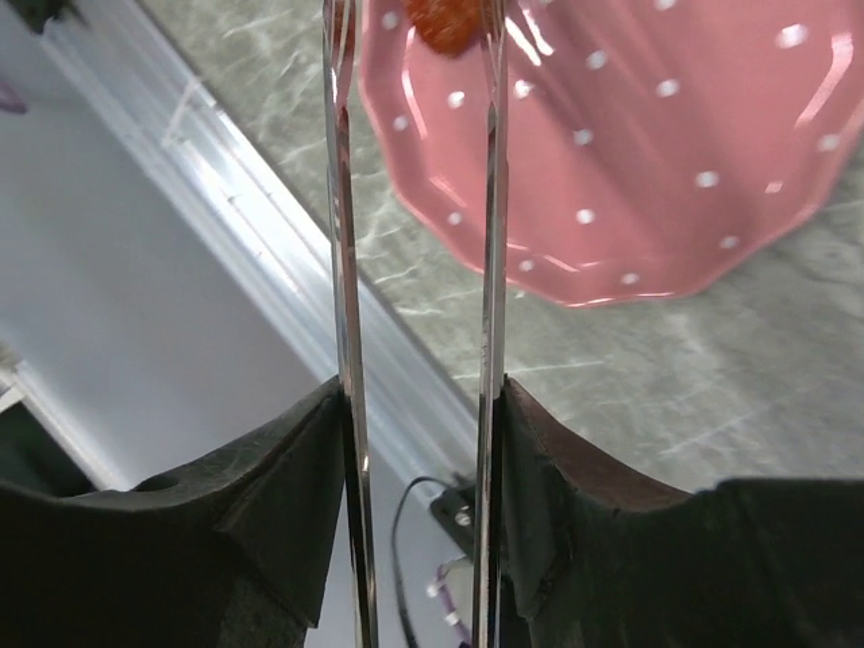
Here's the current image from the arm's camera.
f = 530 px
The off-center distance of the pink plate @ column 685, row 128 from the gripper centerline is 9.8 cm to the right.
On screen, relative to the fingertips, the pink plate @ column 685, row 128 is higher.
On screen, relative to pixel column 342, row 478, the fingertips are higher.
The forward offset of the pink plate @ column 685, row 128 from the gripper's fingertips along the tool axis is 10.5 cm.
